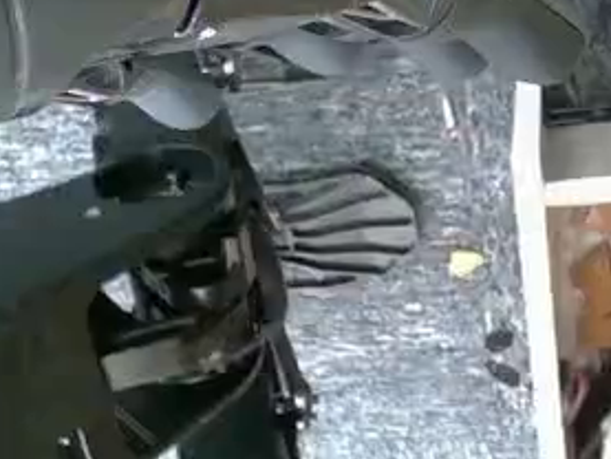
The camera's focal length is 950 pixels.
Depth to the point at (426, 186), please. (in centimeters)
The depth of the point at (426, 186) is 94.9 cm.
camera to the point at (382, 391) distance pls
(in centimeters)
The camera sees the point at (382, 391) at a depth of 107.9 cm.
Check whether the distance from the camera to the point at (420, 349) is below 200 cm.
Yes.
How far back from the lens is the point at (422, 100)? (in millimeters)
Looking through the camera, the point at (422, 100) is about 909 mm away.
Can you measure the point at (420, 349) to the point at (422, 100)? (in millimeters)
A string stretched from the point at (420, 349) to the point at (422, 100) would measure 287 mm.
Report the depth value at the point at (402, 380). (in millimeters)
The depth of the point at (402, 380) is 1066 mm.
